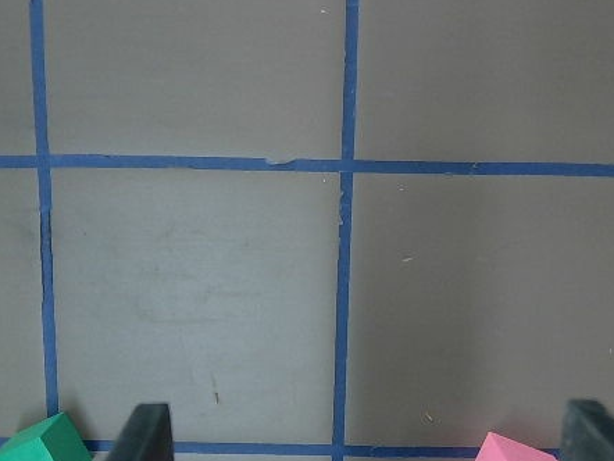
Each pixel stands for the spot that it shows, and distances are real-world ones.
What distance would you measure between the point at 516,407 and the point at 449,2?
32.6cm

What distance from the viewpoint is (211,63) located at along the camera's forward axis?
1.645ft

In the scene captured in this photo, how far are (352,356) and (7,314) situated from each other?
281 mm

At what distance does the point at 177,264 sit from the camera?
0.520 m

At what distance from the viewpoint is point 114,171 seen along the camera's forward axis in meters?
0.513

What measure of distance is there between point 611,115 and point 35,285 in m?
0.472

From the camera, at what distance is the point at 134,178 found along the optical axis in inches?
20.19

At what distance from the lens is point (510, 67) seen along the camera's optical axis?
497mm

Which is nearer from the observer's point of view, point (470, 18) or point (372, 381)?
point (470, 18)

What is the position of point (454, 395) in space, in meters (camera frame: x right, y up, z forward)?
(0.122, -0.136, 0.528)

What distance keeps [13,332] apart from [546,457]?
0.447m

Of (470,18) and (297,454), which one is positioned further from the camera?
(297,454)

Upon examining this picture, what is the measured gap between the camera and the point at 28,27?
1.644 ft

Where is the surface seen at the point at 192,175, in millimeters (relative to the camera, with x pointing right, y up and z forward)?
(-89, 43, 512)

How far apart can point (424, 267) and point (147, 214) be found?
223 mm

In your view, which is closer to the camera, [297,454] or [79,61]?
[79,61]

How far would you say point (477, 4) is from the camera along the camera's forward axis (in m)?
0.492

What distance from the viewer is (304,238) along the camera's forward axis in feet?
1.692

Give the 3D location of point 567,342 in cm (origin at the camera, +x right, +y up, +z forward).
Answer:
(21.2, -9.1, 52.1)

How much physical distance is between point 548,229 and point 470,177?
0.247 feet

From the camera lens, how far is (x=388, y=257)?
0.516 m
